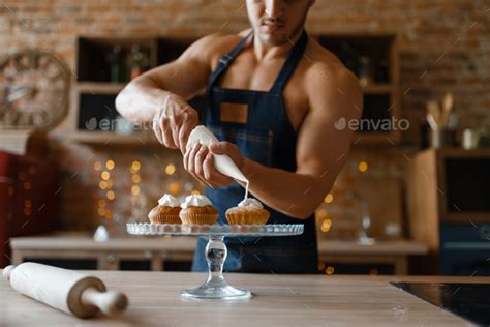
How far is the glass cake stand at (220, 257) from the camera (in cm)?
89.7
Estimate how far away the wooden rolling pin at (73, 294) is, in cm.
71.8
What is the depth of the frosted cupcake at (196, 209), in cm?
113.8
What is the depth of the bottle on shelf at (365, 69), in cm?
313.7
